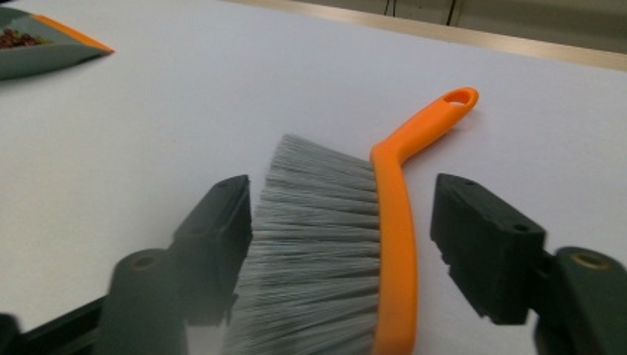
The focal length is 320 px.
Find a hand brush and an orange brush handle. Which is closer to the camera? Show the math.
Hand brush: pixel (327, 292), depth ≈ 13.9 cm
Orange brush handle: pixel (432, 122), depth ≈ 21.1 cm
Compare the depths: 13.9 < 21.1
Closer: hand brush
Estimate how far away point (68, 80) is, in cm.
29.2
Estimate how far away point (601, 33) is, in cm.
108.2
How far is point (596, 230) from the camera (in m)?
0.167
